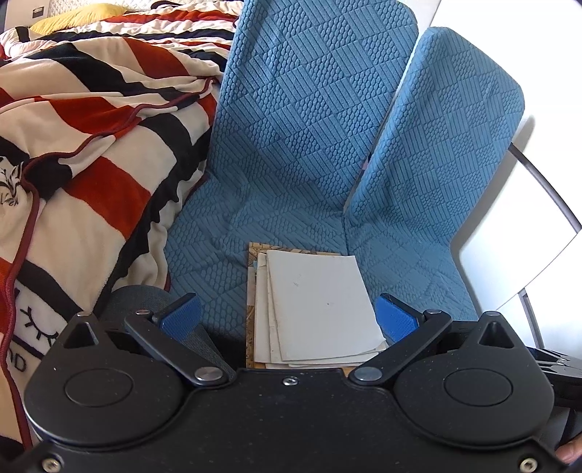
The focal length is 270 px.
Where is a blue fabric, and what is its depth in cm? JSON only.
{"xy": [314, 72], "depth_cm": 48.9}
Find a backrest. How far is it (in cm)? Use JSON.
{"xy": [457, 110], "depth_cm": 48.3}
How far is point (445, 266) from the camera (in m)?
0.657
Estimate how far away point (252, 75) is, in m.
0.495
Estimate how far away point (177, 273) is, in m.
0.425
